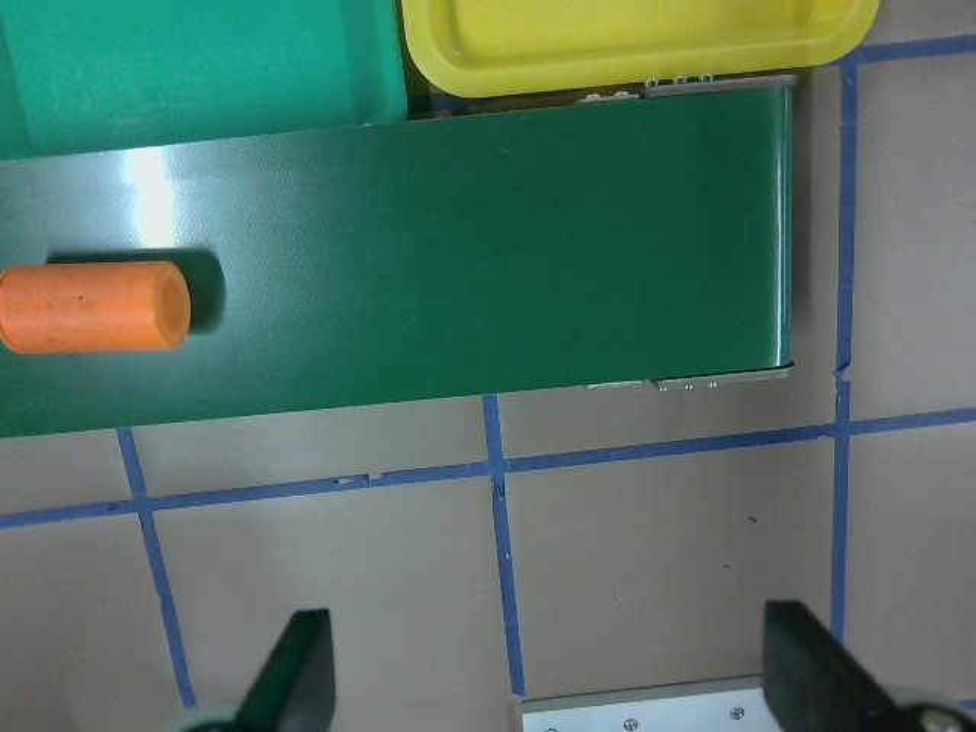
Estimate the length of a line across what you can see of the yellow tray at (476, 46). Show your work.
Real size ≈ 24.5 cm
Opposite edges: (410, 48), (848, 48)
Size in pixels = 848 - 410 = 438 px
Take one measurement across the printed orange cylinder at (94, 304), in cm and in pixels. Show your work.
Real size ≈ 4.4 cm
Opposite edges: (93, 263), (96, 349)
Size in pixels = sqrt((96 - 93)^2 + (349 - 263)^2) = 86 px
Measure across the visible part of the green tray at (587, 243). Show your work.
Real size ≈ 14.7 cm
Opposite edges: (382, 126), (407, 399)
Size in pixels = sqrt((407 - 382)^2 + (399 - 126)^2) = 274 px
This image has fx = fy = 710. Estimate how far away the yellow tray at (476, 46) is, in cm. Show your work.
Depth = focal length * real size / size in pixels = 710 * 24.5 / 438 = 39.7 cm
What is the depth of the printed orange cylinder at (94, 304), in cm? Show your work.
Depth = focal length * real size / size in pixels = 710 * 4.4 / 86 = 36.3 cm
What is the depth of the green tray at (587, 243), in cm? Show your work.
Depth = focal length * real size / size in pixels = 710 * 14.7 / 274 = 38.1 cm
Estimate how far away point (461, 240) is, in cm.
37.9
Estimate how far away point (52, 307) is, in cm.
35.3
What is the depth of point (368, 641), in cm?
52.0
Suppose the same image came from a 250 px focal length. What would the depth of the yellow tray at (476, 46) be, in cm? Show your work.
Depth = focal length * real size / size in pixels = 250 * 24.5 / 438 = 14.0 cm
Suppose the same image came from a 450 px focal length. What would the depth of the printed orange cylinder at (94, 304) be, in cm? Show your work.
Depth = focal length * real size / size in pixels = 450 * 4.4 / 86 = 23.0 cm
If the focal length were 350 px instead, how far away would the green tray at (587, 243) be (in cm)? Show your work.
Depth = focal length * real size / size in pixels = 350 * 14.7 / 274 = 18.8 cm
